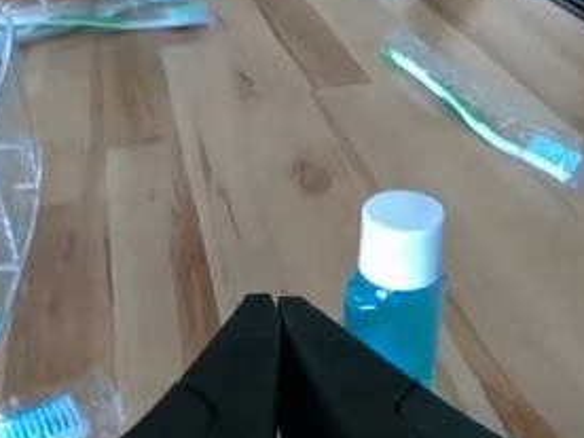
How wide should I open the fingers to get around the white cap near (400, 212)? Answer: I'd say 2.3 centimetres.
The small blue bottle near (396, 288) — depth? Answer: About 20.3 centimetres.
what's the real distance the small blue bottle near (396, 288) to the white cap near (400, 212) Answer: I get 2.3 centimetres.
